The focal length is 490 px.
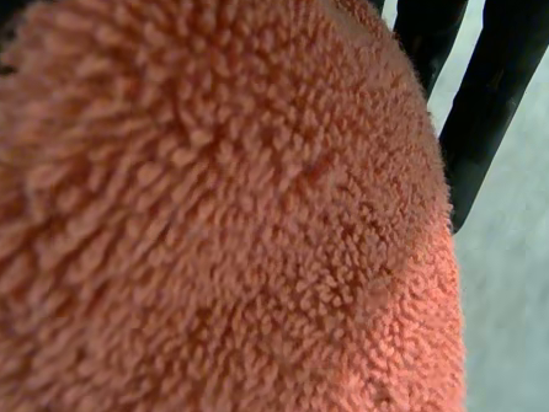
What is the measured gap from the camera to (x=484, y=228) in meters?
0.51

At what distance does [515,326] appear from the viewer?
1.554 ft

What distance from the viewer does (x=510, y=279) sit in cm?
48.9

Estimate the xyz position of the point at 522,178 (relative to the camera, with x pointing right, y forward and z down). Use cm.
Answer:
(27.4, 52.9, -3.0)

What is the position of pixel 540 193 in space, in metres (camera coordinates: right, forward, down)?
(0.293, 0.526, -0.014)

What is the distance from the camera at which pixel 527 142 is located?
21.47 inches

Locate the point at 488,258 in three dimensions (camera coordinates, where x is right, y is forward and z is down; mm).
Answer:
(221, 494, 55)

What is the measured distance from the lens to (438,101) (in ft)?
1.81

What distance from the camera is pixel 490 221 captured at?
0.51 metres

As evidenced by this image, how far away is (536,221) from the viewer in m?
0.51

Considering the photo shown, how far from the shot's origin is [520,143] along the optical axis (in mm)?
544

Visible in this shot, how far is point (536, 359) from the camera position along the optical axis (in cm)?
46.4
